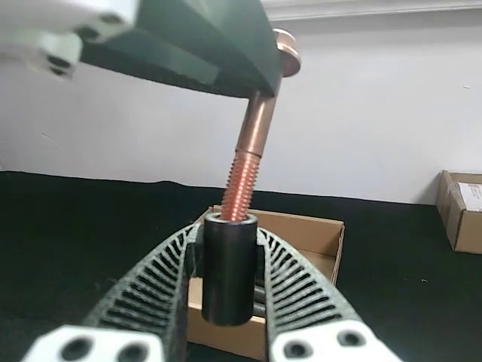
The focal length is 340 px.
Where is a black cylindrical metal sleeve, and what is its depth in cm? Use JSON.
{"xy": [230, 240], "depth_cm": 11.7}
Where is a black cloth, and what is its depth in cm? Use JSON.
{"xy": [74, 234], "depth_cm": 48.6}
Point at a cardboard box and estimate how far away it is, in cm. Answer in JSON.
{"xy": [317, 237], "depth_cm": 37.8}
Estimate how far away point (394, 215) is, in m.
0.46
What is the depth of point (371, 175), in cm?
47.4
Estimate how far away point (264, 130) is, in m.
0.12
